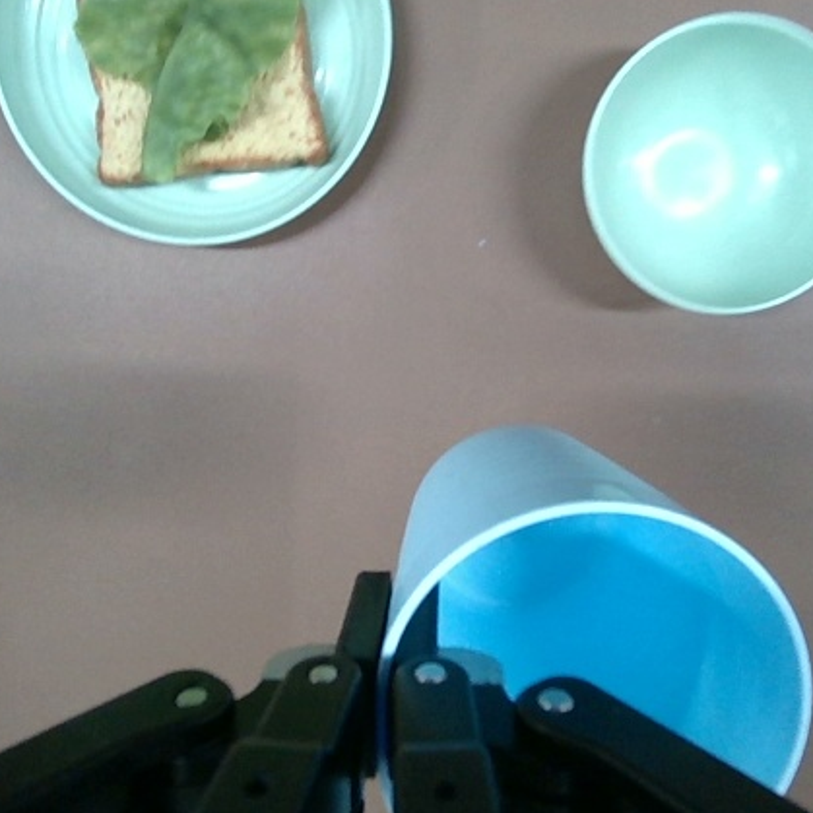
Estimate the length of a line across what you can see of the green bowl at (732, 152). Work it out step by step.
Actual span ~ 13.7 cm
Edge pixels: (731, 14), (731, 313)
Span in pixels = 313 - 14 = 299 px
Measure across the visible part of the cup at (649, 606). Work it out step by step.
Actual span ~ 7.5 cm
Edge pixels: (401, 555), (804, 639)
Span in pixels = sqrt((804 - 401)**2 + (639 - 555)**2) = 412 px
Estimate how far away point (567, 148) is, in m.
0.396
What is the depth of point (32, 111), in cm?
37.6
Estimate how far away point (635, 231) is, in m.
0.381
